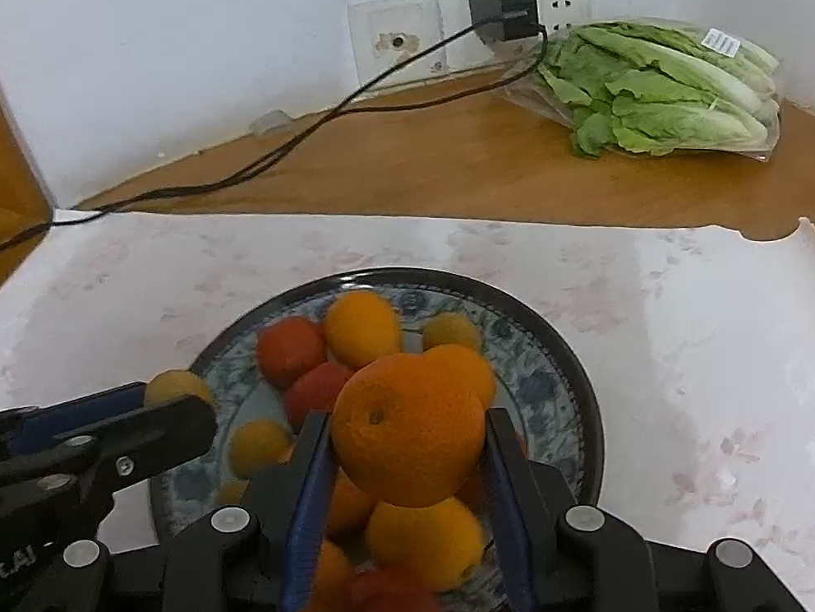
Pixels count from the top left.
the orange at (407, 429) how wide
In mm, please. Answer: 33 mm.
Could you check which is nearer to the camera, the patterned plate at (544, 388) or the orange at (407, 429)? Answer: The orange.
